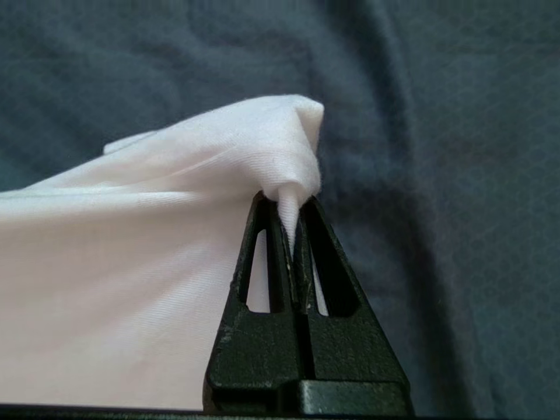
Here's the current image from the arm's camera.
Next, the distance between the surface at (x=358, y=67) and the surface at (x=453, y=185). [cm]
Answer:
About 7.5cm.
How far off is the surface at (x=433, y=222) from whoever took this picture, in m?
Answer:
About 0.181m.
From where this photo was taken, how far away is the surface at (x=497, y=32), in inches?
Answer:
About 7.6in.
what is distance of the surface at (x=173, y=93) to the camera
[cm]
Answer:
About 20.2cm.
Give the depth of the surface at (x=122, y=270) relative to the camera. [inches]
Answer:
About 6.4in.
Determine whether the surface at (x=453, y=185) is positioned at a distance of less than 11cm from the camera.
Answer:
No.
